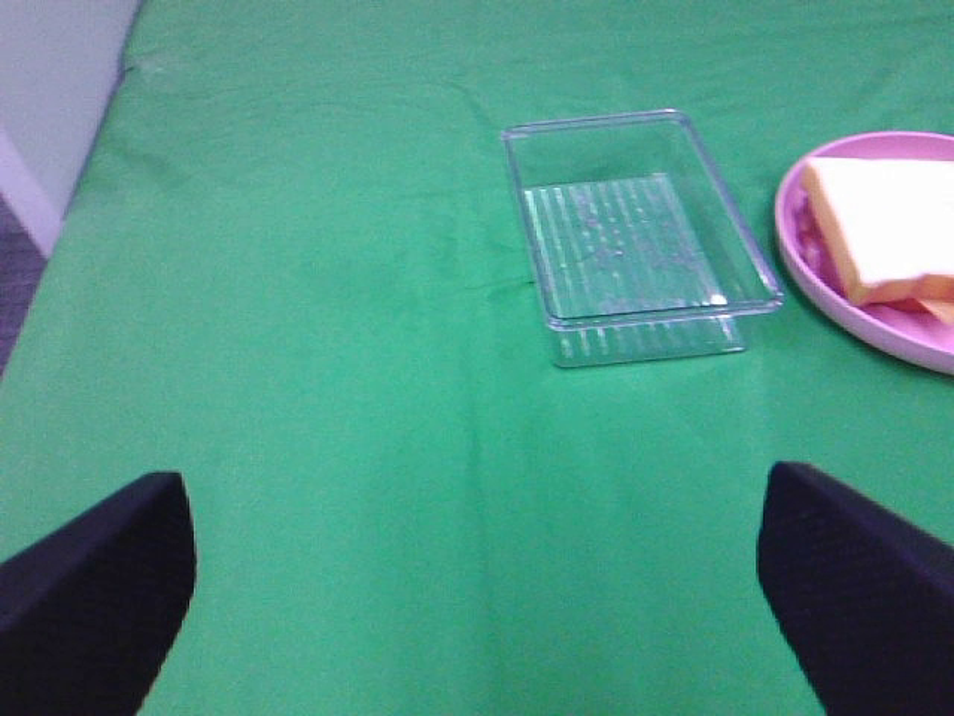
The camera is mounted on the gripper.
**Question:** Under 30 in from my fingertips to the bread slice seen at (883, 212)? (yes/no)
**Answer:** Yes.

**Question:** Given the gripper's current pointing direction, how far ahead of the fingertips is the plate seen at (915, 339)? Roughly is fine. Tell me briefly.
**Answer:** 11 in in the pointing direction.

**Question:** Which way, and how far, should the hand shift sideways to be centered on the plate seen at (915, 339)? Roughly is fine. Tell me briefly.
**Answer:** Should be 10 in to the right.

